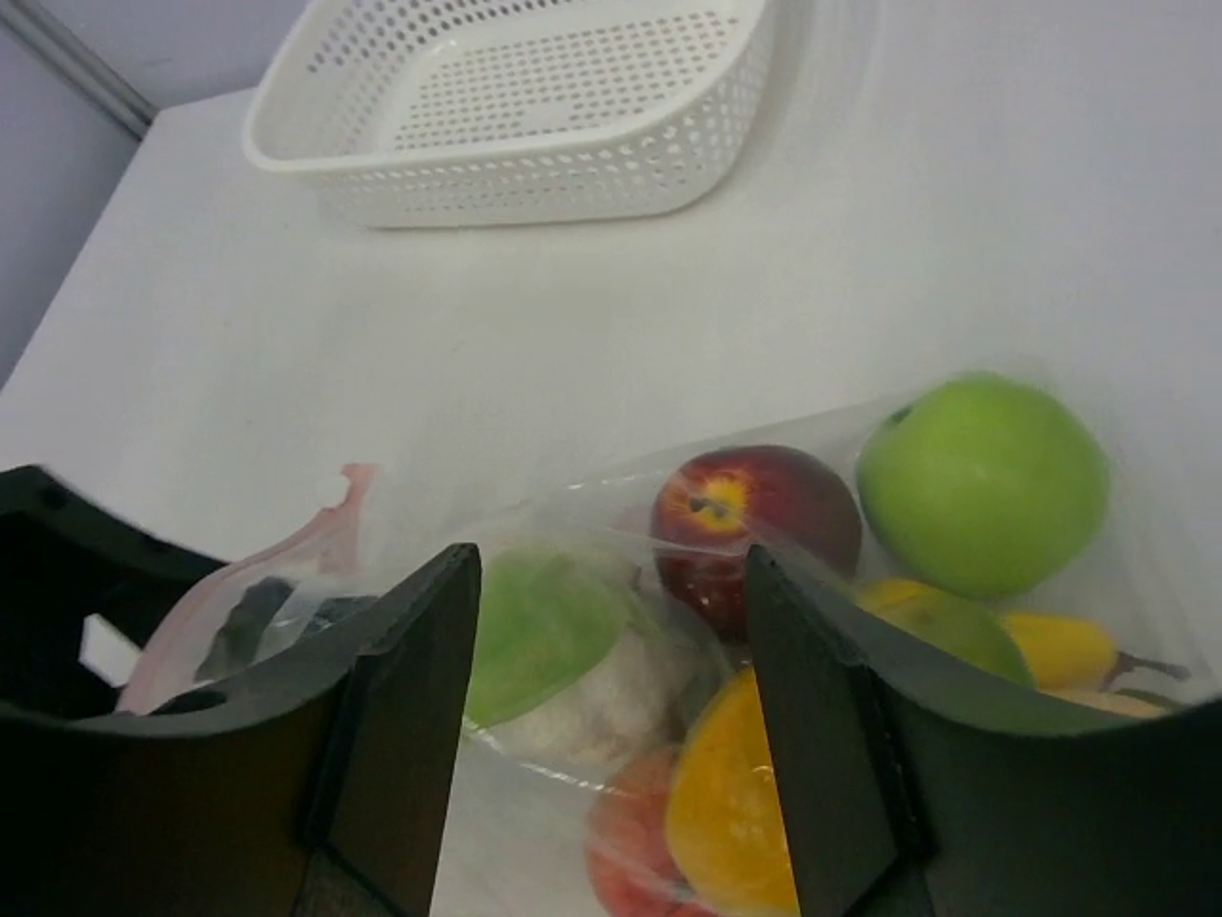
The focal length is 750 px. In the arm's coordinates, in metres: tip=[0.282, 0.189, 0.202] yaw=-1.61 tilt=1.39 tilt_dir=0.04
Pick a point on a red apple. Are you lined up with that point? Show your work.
Red apple: pixel (739, 495)
Going straight down, the gripper lands at: (731, 672)
Gap right in the image ≈ 0.004 m
Gap up in the image ≈ 0.064 m
Image right, in the arm's axes = (cos(yaw), sin(yaw)) = (cos(-1.61), sin(-1.61)) = (-0.039, -0.999)
Image up, in the arm's axes = (-sin(yaw), cos(yaw)) = (0.999, -0.039)
Move = gap right × image right + gap up × image up = 0.004 × (-0.039, -0.999) + 0.064 × (0.999, -0.039) = (0.064, -0.006) m
Target = tip + move = (0.282, 0.189) + (0.064, -0.006) = (0.346, 0.183) m
Distance to move = √(0.064² + (-0.006)²) = 0.064 m
Lined up (within 0.02 m)? 0.064 ≥ 0.02, so no
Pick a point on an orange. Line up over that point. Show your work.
Orange: pixel (728, 845)
Going straight down, the gripper lands at: (731, 672)
Gap right in the image ≈ -0.003 m
Gap up in the image ≈ -0.047 m
Image right, in the arm's axes = (cos(yaw), sin(yaw)) = (cos(-1.61), sin(-1.61)) = (-0.039, -0.999)
Image up, in the arm's axes = (-sin(yaw), cos(yaw)) = (0.999, -0.039)
Move = gap right × image right + gap up × image up = -0.003 × (-0.039, -0.999) + (-0.047) × (0.999, -0.039) = (-0.047, 0.005) m
Target = tip + move = (0.282, 0.189) + (-0.047, 0.005) = (0.235, 0.194) m
Distance to move = √((-0.047)² + 0.005²) = 0.047 m
Lined up before moving (within 0.02 m)? 0.047 ≥ 0.02, so no
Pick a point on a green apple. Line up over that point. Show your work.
Green apple: pixel (982, 478)
Going straight down, the gripper lands at: (731, 672)
Gap right in the image ≈ 0.083 m
Gap up in the image ≈ 0.059 m
Image right, in the arm's axes = (cos(yaw), sin(yaw)) = (cos(-1.61), sin(-1.61)) = (-0.039, -0.999)
Image up, in the arm's axes = (-sin(yaw), cos(yaw)) = (0.999, -0.039)
Move = gap right × image right + gap up × image up = 0.083 × (-0.039, -0.999) + 0.059 × (0.999, -0.039) = (0.056, -0.085) m
Target = tip + move = (0.282, 0.189) + (0.056, -0.085) = (0.338, 0.104) m
Distance to move = √(0.056² + (-0.085)²) = 0.102 m
Lined up before moving (within 0.02 m)? 0.102 ≥ 0.02, so no
